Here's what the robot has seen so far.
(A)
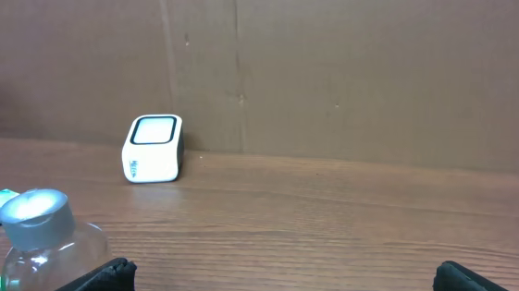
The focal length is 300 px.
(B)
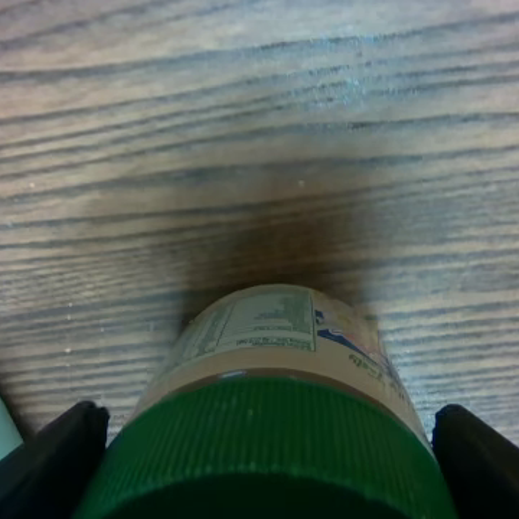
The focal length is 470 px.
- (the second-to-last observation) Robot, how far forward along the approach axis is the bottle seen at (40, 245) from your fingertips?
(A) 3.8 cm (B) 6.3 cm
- B
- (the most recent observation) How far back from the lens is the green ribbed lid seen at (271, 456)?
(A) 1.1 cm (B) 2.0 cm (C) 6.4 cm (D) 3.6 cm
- C
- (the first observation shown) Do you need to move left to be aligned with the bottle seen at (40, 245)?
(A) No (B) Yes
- B
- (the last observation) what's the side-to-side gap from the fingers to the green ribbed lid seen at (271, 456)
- left 0.1 cm
